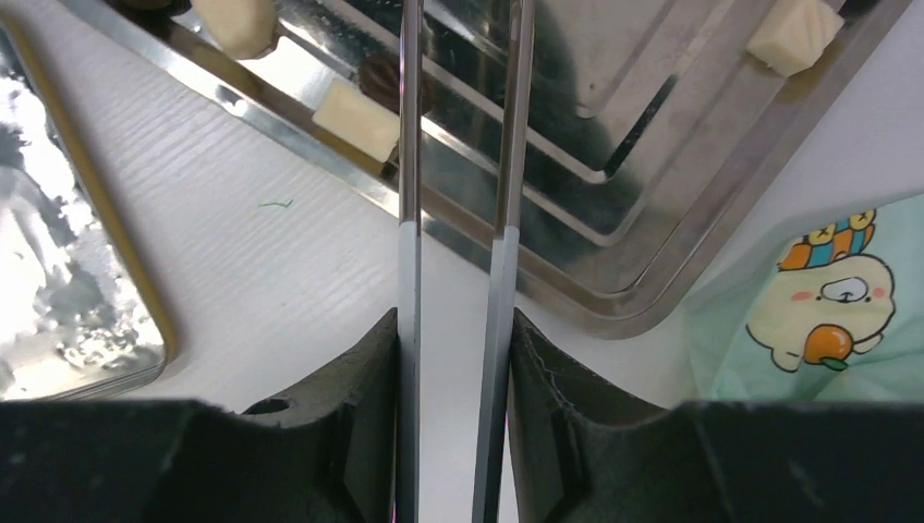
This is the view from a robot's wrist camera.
Suppose the planner mirrors the frame horizontally. Which side, right or left, holds the silver tray near column 671, row 125?
=> Left.
Is the right half of the image free of the part of the silver tray near column 671, row 125?
=> No.
